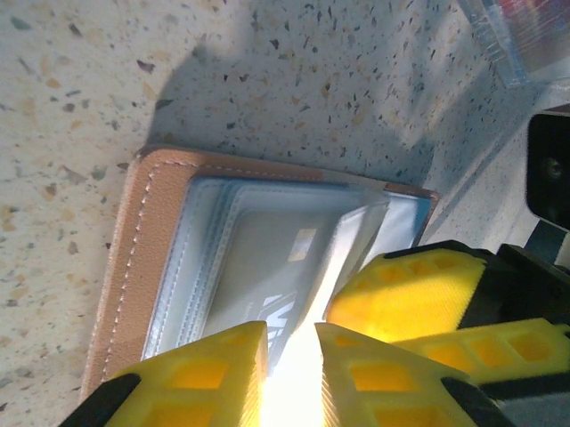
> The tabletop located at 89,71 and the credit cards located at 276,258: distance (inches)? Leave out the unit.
2.5
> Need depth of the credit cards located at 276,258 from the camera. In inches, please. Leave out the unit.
3.9
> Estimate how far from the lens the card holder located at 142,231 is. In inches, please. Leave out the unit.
2.9
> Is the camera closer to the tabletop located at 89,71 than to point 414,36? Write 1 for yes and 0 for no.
1
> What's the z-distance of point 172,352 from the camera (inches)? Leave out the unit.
2.8
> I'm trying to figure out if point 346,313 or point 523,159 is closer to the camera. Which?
point 346,313
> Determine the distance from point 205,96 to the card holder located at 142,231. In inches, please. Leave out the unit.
1.3
